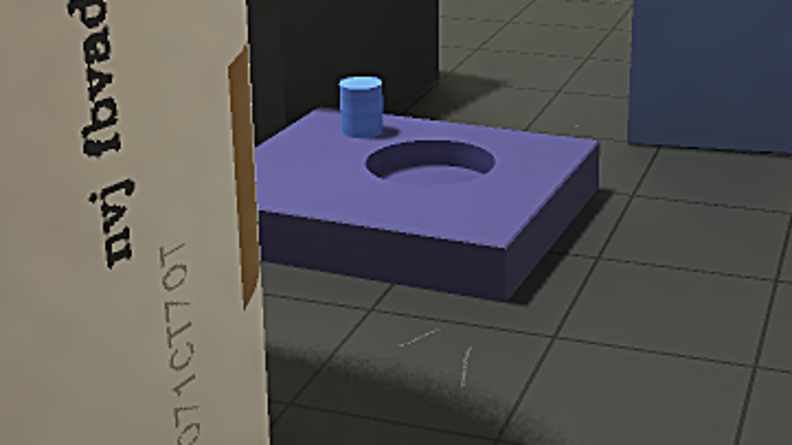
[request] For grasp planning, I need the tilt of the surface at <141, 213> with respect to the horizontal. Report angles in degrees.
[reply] 89°
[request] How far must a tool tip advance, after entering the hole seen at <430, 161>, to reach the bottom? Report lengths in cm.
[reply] 0.7 centimeters
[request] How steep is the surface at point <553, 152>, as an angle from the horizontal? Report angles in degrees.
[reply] 0°
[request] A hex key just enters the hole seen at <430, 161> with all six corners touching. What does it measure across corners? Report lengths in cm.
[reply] 3.3 centimeters
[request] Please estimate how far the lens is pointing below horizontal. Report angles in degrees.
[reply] 23°
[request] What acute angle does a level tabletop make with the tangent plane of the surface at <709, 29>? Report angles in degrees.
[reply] 90°
